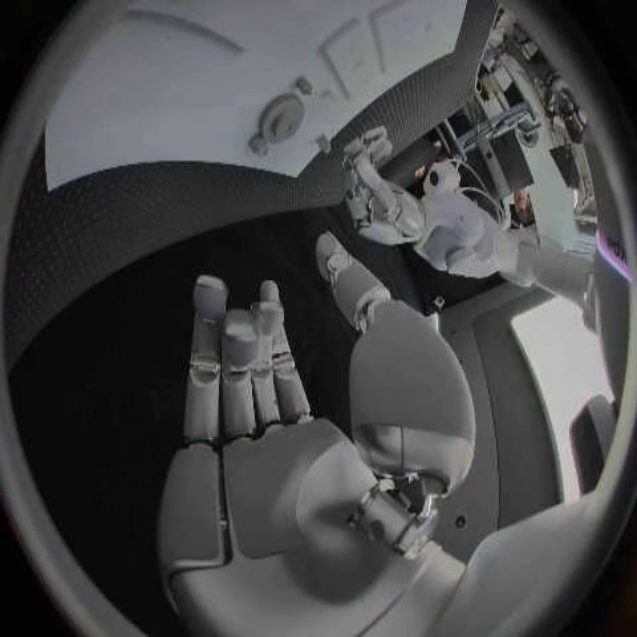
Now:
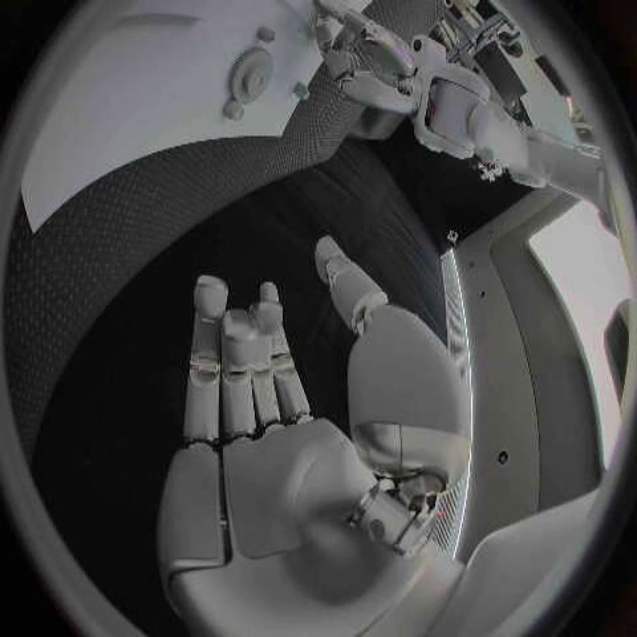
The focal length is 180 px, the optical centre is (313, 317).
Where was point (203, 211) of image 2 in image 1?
[209, 224]
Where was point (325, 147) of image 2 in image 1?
[334, 195]
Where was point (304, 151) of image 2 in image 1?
[313, 194]
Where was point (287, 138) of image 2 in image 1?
[300, 180]
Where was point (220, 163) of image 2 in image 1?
[235, 187]
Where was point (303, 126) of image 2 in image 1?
[317, 172]
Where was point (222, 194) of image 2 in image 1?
[230, 213]
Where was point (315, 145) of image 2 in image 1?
[324, 190]
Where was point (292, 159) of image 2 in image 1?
[301, 198]
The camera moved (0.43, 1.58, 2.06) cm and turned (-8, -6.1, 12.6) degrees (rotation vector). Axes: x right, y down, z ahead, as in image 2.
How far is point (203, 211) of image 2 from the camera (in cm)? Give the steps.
In image 1: (209, 224)
Lens distortion: too large to triangulate
Estimated depth ≈ 26.5 cm
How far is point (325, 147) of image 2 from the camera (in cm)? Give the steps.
In image 1: (334, 195)
Lens distortion: too large to triangulate
Estimated depth ≈ 54.8 cm
